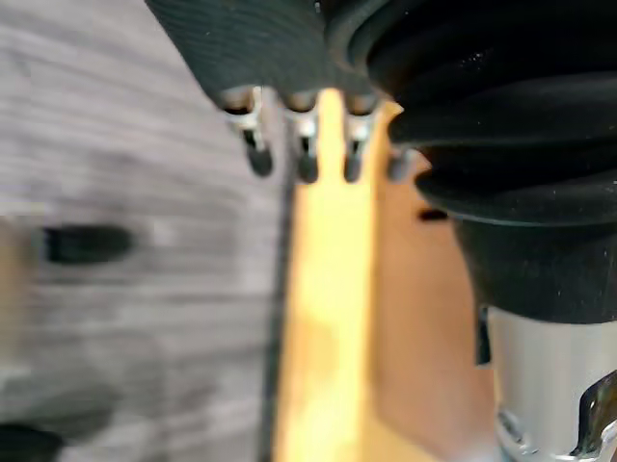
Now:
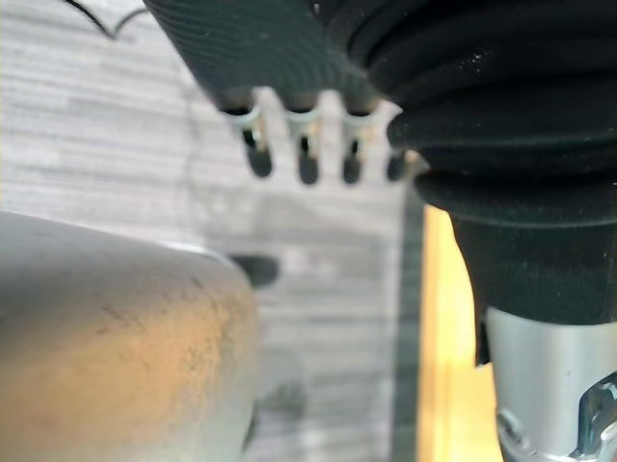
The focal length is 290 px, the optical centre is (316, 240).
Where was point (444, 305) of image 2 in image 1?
[301, 281]
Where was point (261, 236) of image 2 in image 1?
[112, 205]
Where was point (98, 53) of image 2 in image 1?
out of view
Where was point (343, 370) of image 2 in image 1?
[208, 348]
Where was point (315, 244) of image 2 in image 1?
[182, 219]
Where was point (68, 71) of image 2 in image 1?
out of view
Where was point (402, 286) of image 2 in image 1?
[275, 265]
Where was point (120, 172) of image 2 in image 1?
out of view
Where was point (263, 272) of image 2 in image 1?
[113, 247]
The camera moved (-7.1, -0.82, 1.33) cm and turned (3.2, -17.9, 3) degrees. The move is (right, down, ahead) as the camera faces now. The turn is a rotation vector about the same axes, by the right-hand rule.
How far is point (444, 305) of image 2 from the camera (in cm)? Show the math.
Same point in image 1: (301, 281)
Lens distortion: small
With the camera's turn undone = (301, 281) rotated by (-3.2, 17.9, -3) degrees = (396, 298)
Shift in x = 396 - 444 = -48 px
Pixels from centre = 396 - 316 = 80 px
Depth = (focal length × move right - pixels from centre × move ahead) / shift = (290 × (-7.1) - 80 × 1.33) / (-48) = (-2059 - 106.4) / (-48) = -2165.4 / (-48) = 45.1 cm
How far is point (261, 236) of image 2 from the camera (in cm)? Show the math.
Same point in image 1: (112, 205)
Lens distortion: small
With the camera's turn undone = (112, 205) rotated by (-3.2, 17.9, -3) degrees = (226, 232)
Shift in x = 226 - 261 = -35 px
Pixels from centre = 226 - 316 = -90 px
Depth = (focal length × move right - pixels from centre × move ahead) / shift = (290 × (-7.1) - (-90) × 1.33) / (-35) = (-2059 - (-119.7)) / (-35) = -1939.3 / (-35) = 55.4 cm
